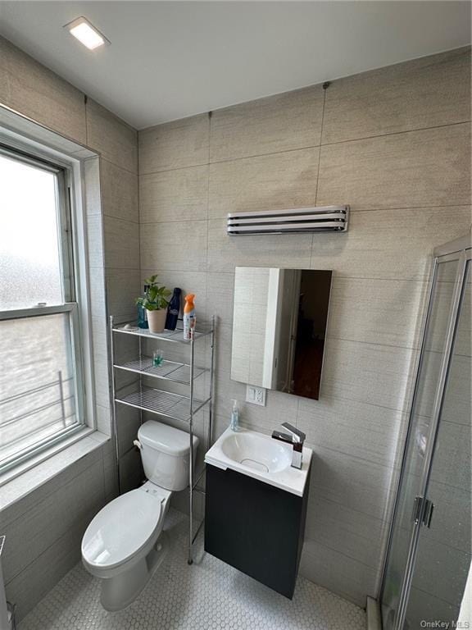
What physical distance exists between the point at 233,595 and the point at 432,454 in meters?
1.32

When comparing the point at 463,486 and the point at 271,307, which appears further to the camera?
the point at 271,307

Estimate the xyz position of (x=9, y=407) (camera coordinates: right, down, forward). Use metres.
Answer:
(-1.17, 0.48, 1.32)

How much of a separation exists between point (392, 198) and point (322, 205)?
0.92 ft

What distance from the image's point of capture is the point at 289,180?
125 centimetres

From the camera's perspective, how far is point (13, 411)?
4.39 ft

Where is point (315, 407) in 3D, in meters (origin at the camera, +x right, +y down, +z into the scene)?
(0.41, 0.48, 1.32)

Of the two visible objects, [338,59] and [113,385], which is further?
[113,385]

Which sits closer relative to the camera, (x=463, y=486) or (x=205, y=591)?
(x=463, y=486)

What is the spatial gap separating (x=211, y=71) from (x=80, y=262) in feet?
3.85

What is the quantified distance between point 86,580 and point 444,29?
2944 mm

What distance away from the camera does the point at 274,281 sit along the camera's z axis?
4.28 ft

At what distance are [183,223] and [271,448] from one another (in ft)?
4.49

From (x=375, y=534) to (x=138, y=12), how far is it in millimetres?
2373

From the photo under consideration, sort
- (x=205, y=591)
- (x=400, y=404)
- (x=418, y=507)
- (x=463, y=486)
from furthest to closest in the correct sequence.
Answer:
1. (x=205, y=591)
2. (x=400, y=404)
3. (x=418, y=507)
4. (x=463, y=486)

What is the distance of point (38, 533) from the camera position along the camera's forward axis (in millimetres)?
1279

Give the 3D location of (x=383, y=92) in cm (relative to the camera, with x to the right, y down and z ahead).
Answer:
(61, -92, 105)

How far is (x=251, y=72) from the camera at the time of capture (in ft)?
3.62

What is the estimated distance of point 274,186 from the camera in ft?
4.20

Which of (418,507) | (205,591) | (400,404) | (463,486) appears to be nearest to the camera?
(463,486)

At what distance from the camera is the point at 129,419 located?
69.6 inches

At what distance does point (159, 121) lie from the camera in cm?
148

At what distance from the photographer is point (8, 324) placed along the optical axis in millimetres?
1269
